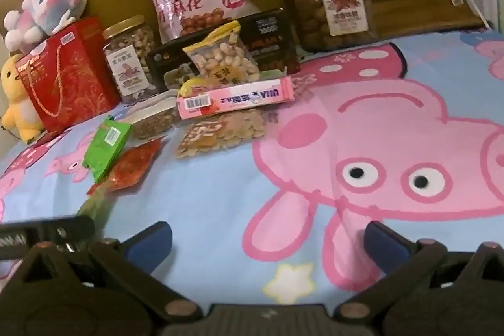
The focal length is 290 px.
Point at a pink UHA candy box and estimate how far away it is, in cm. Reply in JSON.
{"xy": [245, 95], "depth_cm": 27.2}
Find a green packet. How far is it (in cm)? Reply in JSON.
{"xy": [105, 147], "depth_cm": 27.1}
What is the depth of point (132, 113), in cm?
32.2
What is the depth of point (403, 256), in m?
0.089
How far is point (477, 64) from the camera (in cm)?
25.7
